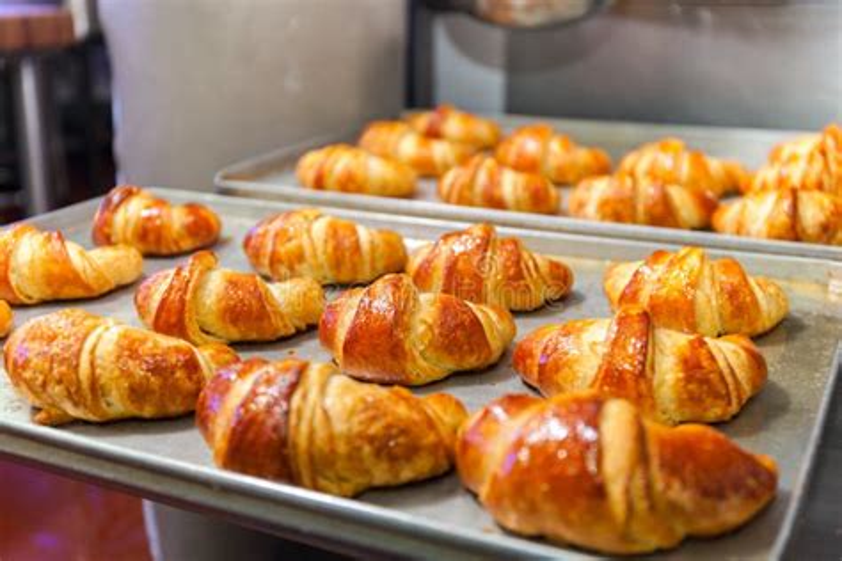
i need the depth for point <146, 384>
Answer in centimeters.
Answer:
I'd say 74 cm.
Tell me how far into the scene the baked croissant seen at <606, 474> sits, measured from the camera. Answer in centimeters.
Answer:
61 cm, roughly.
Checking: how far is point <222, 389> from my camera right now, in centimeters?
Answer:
69 cm from the camera.
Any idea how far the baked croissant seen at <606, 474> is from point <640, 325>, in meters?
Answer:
It's about 0.14 m.
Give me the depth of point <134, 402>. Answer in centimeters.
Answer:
Approximately 74 cm.
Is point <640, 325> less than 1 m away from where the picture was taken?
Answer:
yes
